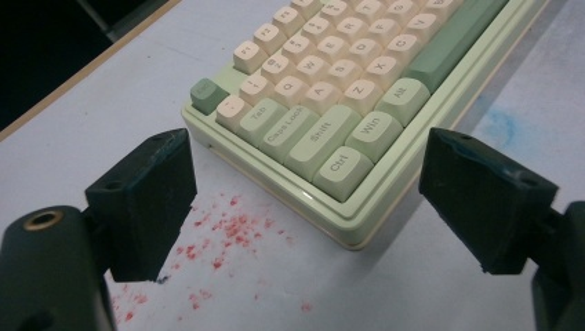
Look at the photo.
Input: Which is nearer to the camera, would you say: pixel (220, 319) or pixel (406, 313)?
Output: Pixel (406, 313).
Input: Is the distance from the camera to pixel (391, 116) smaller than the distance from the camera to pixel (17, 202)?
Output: Yes.
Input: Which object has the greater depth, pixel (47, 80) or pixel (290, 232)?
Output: Pixel (47, 80).
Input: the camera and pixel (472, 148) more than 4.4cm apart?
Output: Yes.
